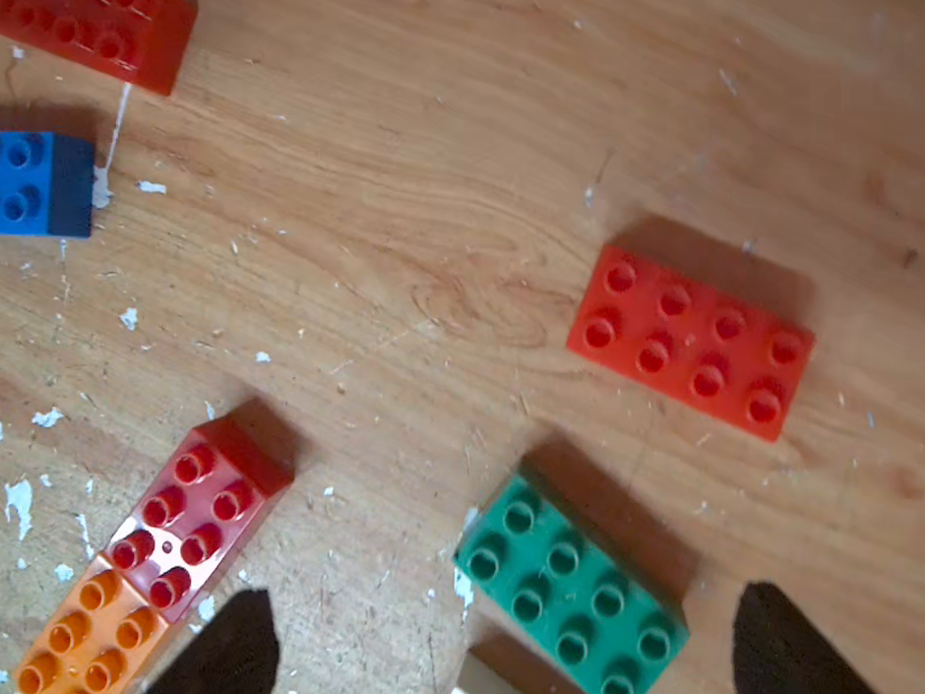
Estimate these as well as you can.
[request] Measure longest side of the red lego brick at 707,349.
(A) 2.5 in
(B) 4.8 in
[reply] (A) 2.5 in
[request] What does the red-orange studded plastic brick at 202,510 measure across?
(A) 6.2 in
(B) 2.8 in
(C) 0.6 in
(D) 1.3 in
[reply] (D) 1.3 in
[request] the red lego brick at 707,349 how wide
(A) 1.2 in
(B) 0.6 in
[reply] (A) 1.2 in
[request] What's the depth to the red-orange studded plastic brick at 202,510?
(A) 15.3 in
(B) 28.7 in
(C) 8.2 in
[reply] (C) 8.2 in
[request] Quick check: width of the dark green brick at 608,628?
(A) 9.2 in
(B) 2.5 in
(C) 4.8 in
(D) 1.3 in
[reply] (D) 1.3 in
